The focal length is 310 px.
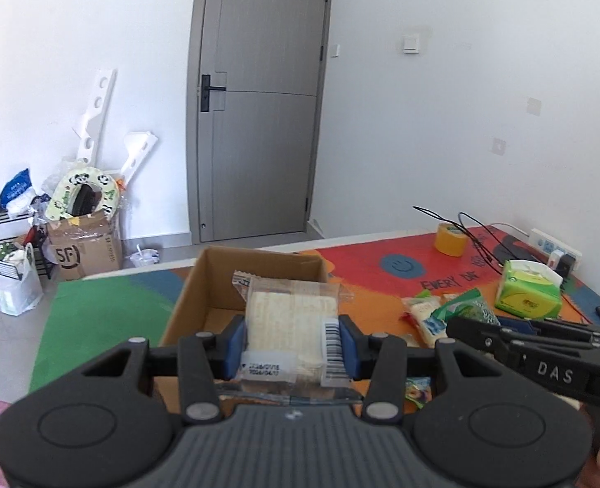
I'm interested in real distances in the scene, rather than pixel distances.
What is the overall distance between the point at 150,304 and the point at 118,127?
1554 millimetres

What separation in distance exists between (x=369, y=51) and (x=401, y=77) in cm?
31.4

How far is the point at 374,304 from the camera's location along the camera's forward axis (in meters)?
0.475

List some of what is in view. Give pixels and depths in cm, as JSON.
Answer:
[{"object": "open brown cardboard box", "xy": [214, 286], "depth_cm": 40.3}, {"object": "bench", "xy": [370, 269], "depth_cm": 57.0}]

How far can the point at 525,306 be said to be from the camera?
0.439 m

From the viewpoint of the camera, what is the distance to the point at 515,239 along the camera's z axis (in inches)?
31.66

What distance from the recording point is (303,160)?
82.50 inches

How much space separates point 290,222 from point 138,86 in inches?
56.05

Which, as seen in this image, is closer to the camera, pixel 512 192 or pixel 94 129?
pixel 512 192

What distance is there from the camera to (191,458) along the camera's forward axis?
0.142 feet

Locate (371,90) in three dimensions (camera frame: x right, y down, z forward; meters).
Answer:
(0.376, -0.801, 1.437)

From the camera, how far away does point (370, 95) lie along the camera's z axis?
1.457 m

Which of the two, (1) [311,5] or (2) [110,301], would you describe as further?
(1) [311,5]

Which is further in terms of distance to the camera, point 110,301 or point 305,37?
point 305,37

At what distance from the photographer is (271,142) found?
194.4 centimetres

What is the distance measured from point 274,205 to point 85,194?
49.95 inches

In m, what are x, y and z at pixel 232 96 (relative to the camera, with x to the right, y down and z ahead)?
(-0.408, -0.901, 1.697)

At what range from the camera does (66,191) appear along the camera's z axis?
1199mm
